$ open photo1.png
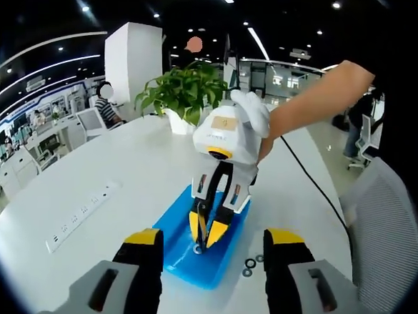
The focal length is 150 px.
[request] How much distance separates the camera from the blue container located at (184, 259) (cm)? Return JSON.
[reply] {"value_cm": 19.8}
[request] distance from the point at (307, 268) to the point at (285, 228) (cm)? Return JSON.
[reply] {"value_cm": 23.3}
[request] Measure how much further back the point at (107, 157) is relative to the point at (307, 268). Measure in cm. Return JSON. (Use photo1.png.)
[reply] {"value_cm": 46.8}
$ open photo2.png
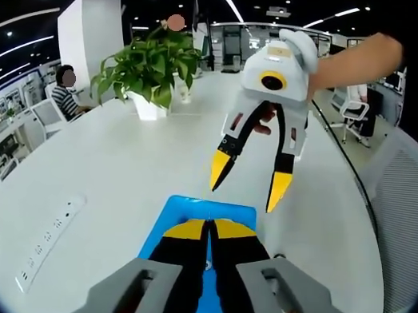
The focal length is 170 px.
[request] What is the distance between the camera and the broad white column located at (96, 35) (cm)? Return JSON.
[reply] {"value_cm": 190.9}
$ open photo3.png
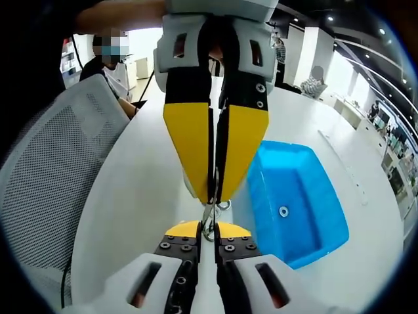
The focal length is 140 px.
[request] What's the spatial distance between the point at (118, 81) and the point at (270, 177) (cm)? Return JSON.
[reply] {"value_cm": 89.0}
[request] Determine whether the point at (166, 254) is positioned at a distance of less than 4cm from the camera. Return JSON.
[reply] {"value": false}
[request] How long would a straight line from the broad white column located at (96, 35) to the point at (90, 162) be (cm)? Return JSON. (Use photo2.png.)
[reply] {"value_cm": 308.6}
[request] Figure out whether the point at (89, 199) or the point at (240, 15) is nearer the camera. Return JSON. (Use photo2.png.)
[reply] {"value": "point at (89, 199)"}
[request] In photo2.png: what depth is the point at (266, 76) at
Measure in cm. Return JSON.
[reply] {"value_cm": 14.4}
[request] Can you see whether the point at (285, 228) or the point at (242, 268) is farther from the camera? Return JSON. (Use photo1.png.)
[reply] {"value": "point at (285, 228)"}
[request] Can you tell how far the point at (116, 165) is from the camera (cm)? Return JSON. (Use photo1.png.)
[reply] {"value_cm": 45.9}
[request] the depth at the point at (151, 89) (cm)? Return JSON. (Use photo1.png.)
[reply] {"value_cm": 52.9}
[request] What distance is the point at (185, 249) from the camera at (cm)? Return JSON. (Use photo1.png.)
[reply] {"value_cm": 21.4}
